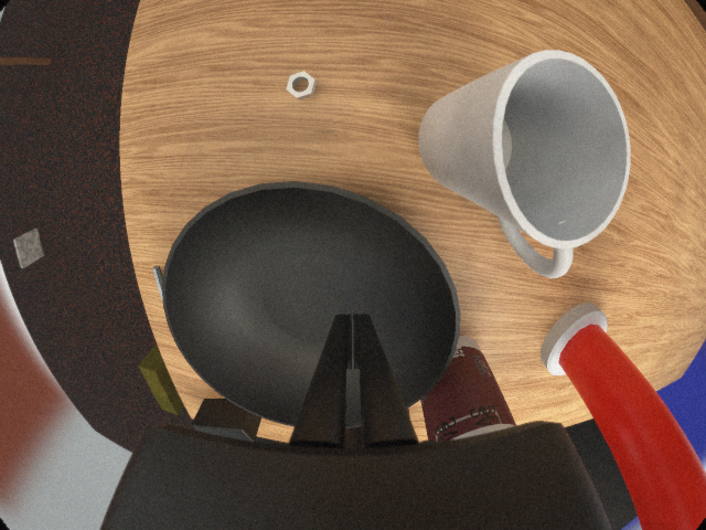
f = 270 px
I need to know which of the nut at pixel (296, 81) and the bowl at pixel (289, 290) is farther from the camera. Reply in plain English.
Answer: Comparing the nut at pixel (296, 81) with the bowl at pixel (289, 290), the object at greater depth is the bowl.
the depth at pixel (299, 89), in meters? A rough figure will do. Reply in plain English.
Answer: Seen from the camera, pixel (299, 89) lies at a depth of 0.14 m.
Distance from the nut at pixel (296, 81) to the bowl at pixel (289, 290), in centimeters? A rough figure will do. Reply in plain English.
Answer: A string stretched from the bowl at pixel (289, 290) to the nut at pixel (296, 81) would measure 15 cm.
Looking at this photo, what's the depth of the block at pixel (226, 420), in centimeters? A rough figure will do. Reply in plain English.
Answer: Looking through the camera, the block at pixel (226, 420) is about 24 cm away.
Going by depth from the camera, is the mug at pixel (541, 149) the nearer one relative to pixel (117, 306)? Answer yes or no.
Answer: yes
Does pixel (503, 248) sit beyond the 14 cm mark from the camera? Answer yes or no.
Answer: yes
